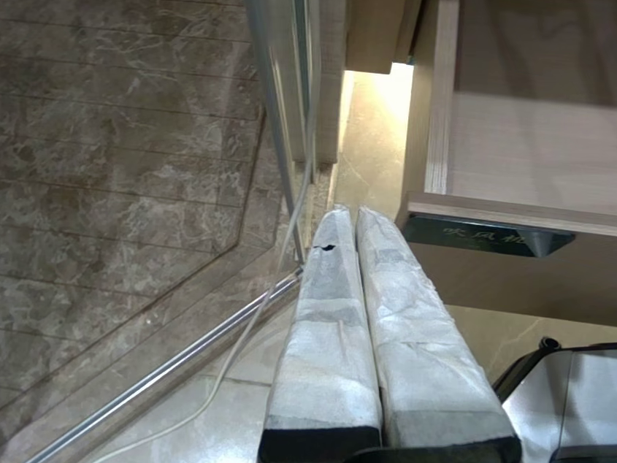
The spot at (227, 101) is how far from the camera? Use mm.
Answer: 813 mm from the camera.
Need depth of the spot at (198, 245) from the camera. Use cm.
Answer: Around 71.9 cm.
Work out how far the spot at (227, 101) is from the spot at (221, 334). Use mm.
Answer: roughly 400 mm
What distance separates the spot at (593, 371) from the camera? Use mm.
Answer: It's roughly 449 mm from the lens.
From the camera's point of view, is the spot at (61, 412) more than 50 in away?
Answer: no
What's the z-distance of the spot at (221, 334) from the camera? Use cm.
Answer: Around 66.5 cm.
